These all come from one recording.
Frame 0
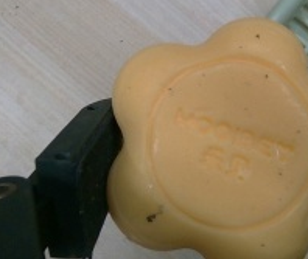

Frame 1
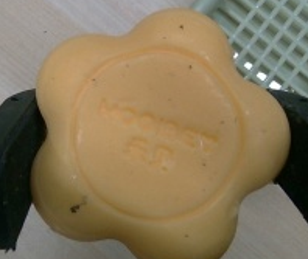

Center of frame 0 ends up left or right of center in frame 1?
left

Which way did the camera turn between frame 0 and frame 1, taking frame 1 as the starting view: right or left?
left

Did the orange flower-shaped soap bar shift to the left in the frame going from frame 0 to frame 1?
yes

